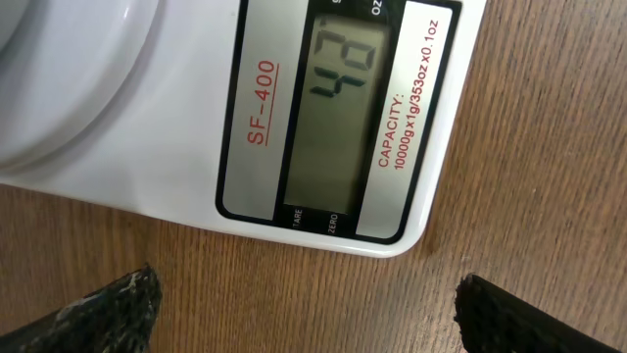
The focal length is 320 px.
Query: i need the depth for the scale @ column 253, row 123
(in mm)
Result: approx. 87 mm
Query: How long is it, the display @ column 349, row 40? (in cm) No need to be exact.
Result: approx. 5 cm
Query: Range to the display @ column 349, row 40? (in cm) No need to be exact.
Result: approx. 8 cm
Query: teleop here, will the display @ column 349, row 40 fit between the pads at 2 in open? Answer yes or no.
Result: yes
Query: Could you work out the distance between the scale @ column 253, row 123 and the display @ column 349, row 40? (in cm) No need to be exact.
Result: approx. 3 cm
